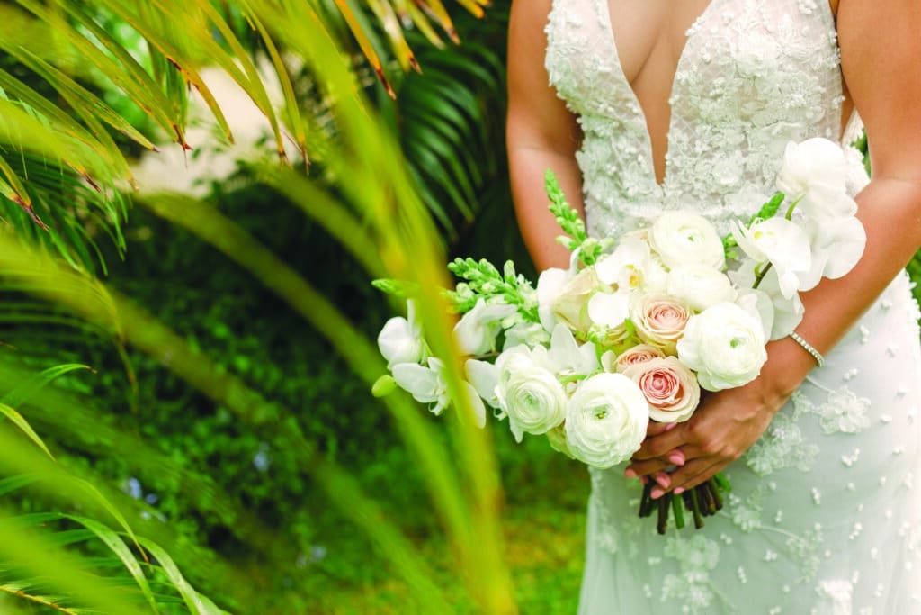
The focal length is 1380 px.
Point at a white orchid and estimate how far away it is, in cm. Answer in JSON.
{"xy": [434, 387], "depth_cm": 128.8}
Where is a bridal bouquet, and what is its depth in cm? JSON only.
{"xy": [637, 320], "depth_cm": 124.8}
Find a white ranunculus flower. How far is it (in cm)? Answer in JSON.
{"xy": [606, 420], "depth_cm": 120.8}
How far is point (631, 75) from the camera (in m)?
1.454
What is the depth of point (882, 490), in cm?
147.4
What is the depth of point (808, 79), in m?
1.364
